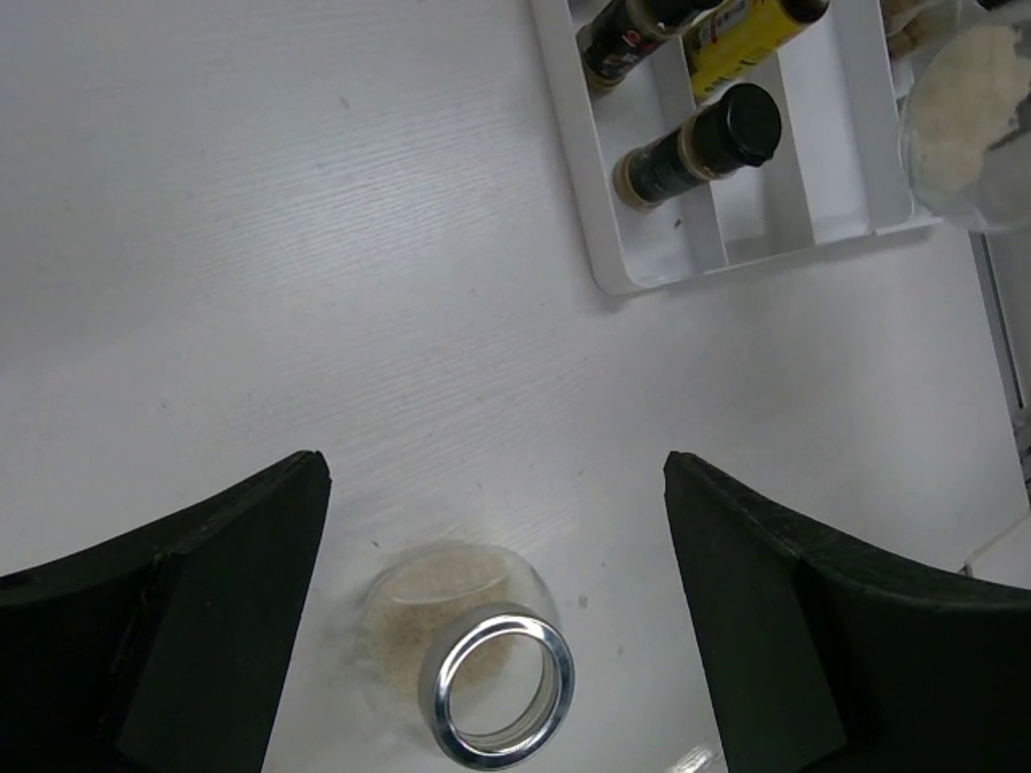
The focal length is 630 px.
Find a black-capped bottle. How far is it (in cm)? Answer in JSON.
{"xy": [735, 132], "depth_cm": 31.3}
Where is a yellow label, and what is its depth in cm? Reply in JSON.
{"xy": [743, 31], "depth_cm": 35.2}
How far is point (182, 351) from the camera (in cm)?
30.9
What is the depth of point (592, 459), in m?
0.403
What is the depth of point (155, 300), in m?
0.304
